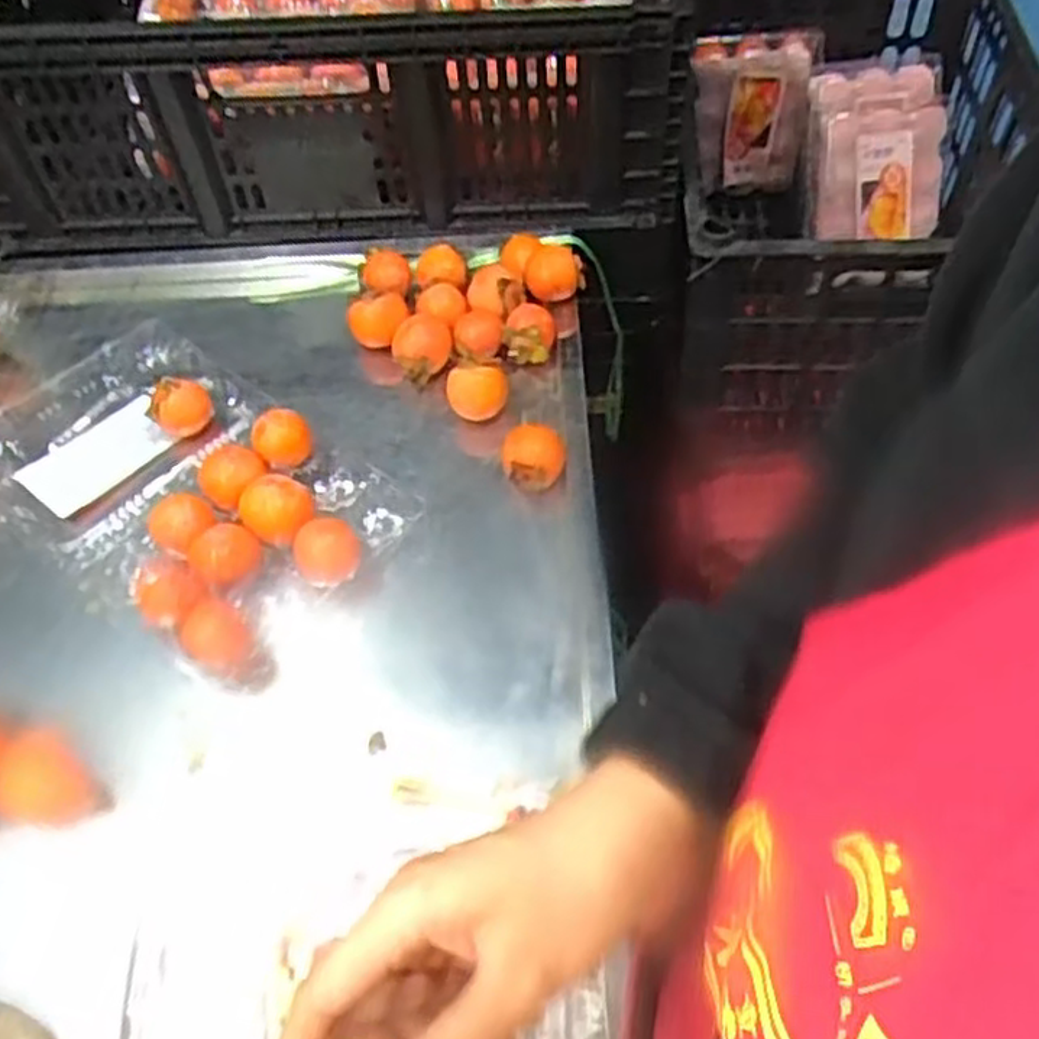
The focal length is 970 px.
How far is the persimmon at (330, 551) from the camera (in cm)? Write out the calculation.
Opposite edges: (326, 515), (326, 587)
Real size ~ 4.8 cm
Size in the image = 587 - 515 = 72 px
Distance = focal length * real size / size in the image = 970 * 4.8 / 72 = 64.7 cm
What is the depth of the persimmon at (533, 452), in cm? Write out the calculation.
Opposite edges: (532, 422), (532, 491)
Real size ~ 4.9 cm
Size in the image = 491 - 422 = 69 px
Distance = focal length * real size / size in the image = 970 * 4.9 / 69 = 68.9 cm
